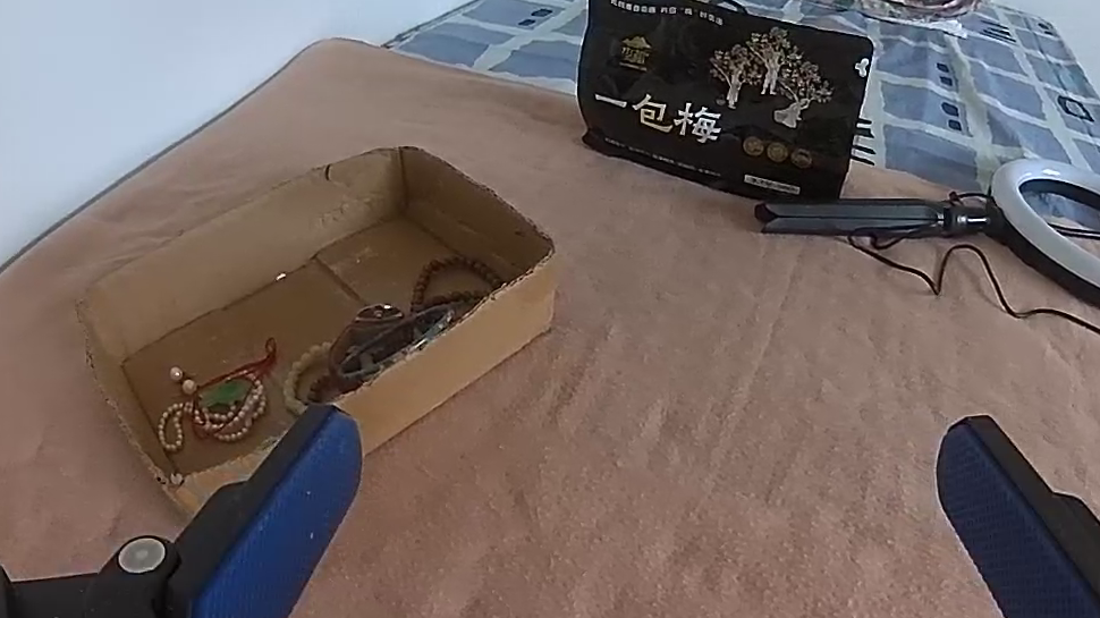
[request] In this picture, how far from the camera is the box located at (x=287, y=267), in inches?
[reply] 17.0 in
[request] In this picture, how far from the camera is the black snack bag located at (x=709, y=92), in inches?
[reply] 21.9 in
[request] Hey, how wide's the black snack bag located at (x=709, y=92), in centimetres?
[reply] 15.1 cm
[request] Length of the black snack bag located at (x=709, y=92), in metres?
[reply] 0.236 m
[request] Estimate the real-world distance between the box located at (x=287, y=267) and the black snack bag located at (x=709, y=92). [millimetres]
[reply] 348 mm
